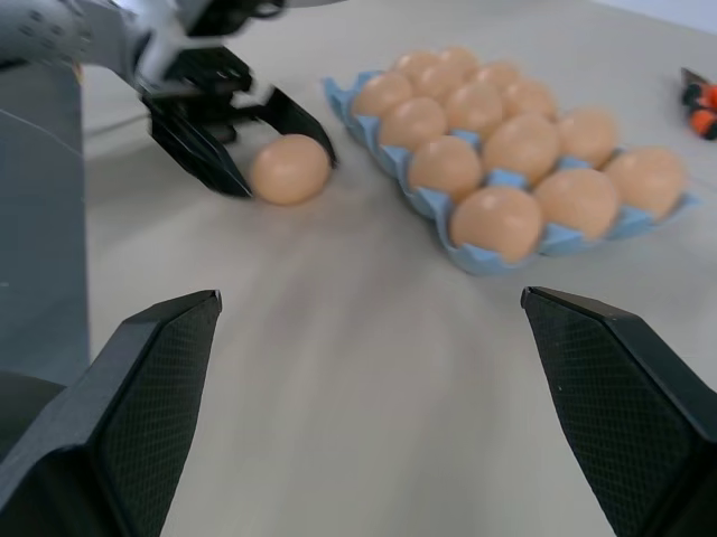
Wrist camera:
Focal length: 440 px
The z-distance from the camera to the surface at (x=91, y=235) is 25 centimeters.
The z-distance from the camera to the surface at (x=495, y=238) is 20 centimeters.
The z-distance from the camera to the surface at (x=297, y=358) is 19 centimeters.
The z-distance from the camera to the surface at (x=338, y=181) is 29 centimeters.
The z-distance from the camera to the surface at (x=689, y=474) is 6 centimeters.
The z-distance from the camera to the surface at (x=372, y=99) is 28 centimeters.
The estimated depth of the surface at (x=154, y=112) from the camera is 26 centimeters.
